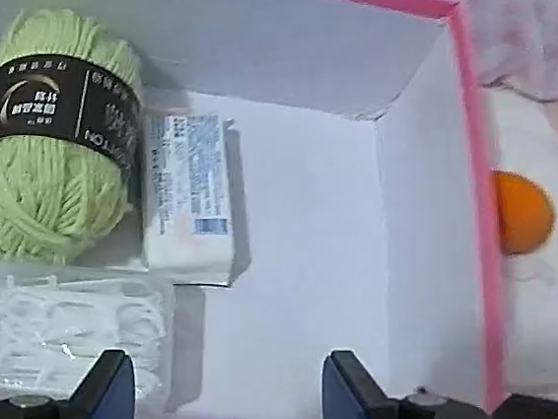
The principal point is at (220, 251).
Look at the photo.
Give three numbers, x, y, z, in cm: the position of the white soap bar relative to the camera, with axes x right, y up, z forward.
Answer: (-1.2, 0.1, 35.4)
